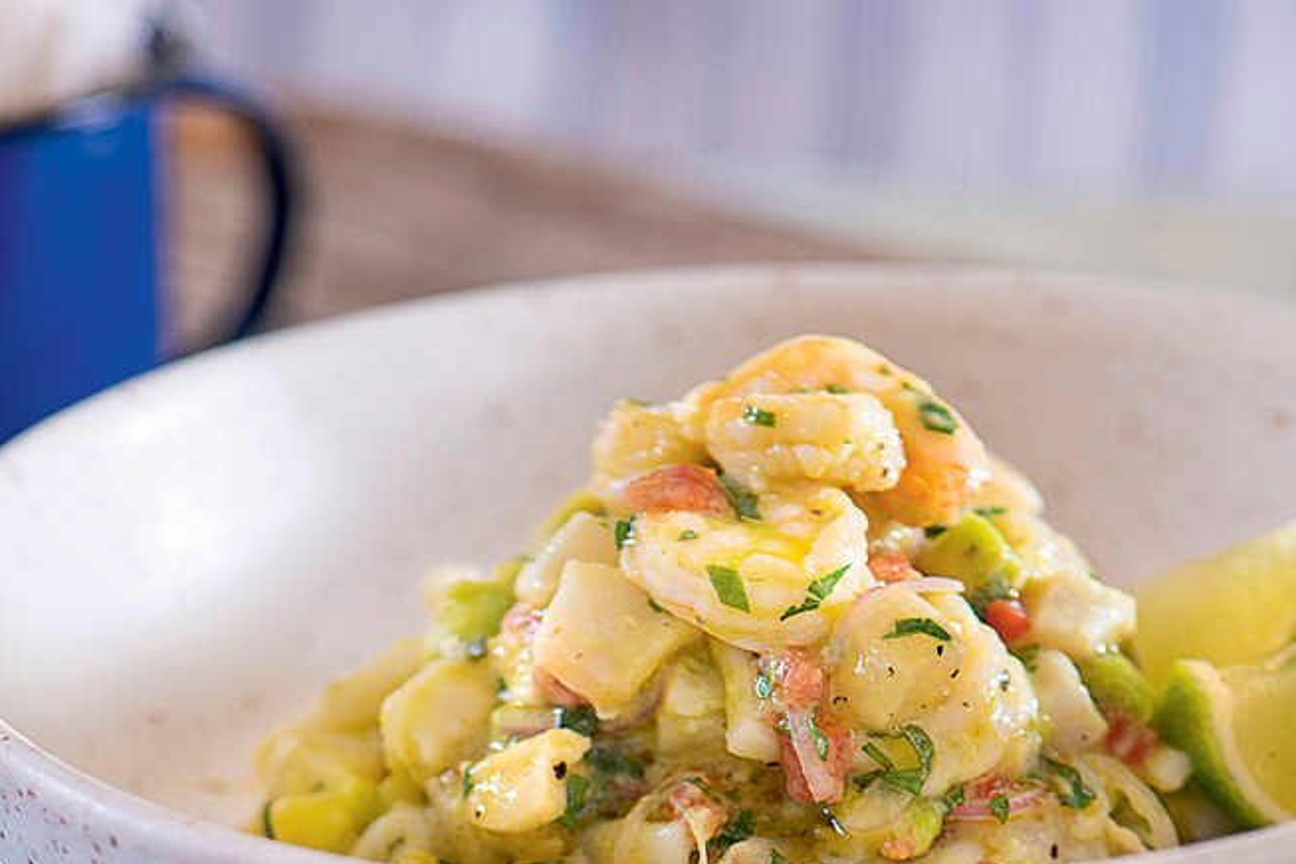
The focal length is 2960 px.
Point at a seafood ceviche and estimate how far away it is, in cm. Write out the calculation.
Pixel: (757, 668)
Endpoints: (266, 748), (1130, 613)
Span in pixels = sqrt((1130 - 266)^2 + (748 - 613)^2) = 874 px
Physical span ≈ 10.9 cm
Depth = focal length * physical span / span in pixels = 2960 * 10.9 / 874 = 36.9 cm
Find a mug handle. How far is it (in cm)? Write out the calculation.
Pixel: (274, 197)
Endpoints: (240, 90), (256, 327)
Span in pixels = sqrt((256 - 240)^2 + (327 - 90)^2) = 238 px
Physical span ≈ 4.7 cm
Depth = focal length * physical span / span in pixels = 2960 * 4.7 / 238 = 58.5 cm
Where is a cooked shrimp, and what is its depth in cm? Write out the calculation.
Pixel: (902, 395)
Endpoints: (748, 359), (989, 478)
Span in pixels = sqrt((989 - 748)^2 + (478 - 359)^2) = 269 px
Physical span ≈ 3.5 cm
Depth = focal length * physical span / span in pixels = 2960 * 3.5 / 269 = 38.5 cm
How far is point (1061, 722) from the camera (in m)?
0.372
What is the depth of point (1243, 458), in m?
0.466
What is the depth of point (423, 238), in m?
0.703
